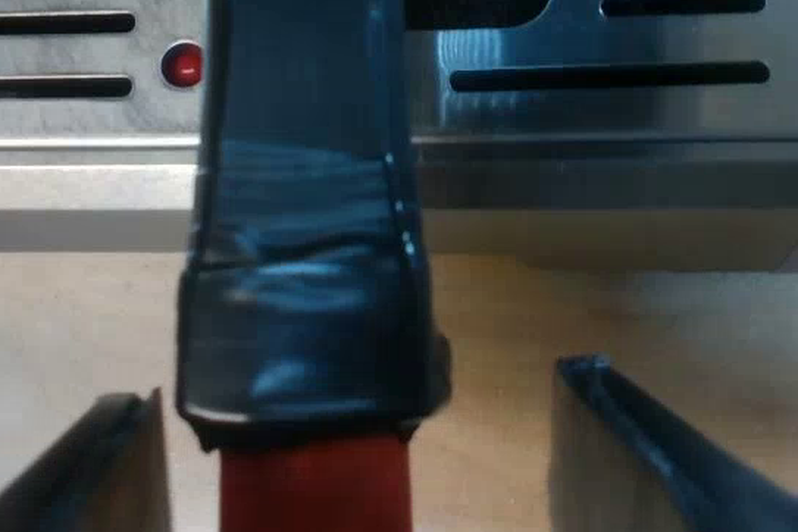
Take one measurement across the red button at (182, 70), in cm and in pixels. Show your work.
True size ~ 1.0 cm
Opposite edges: (182, 43), (182, 87)
Size in the image = 87 - 43 = 44 px
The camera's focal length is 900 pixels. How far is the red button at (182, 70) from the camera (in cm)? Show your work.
Distance = focal length * true size / size in the image = 900 * 1.0 / 44 = 20.5 cm
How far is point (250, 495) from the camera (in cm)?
8.9
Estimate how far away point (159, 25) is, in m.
0.21
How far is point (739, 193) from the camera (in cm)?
19.2
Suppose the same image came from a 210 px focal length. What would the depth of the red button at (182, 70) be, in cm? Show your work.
Distance = focal length * true size / size in the image = 210 * 1.0 / 44 = 4.8 cm
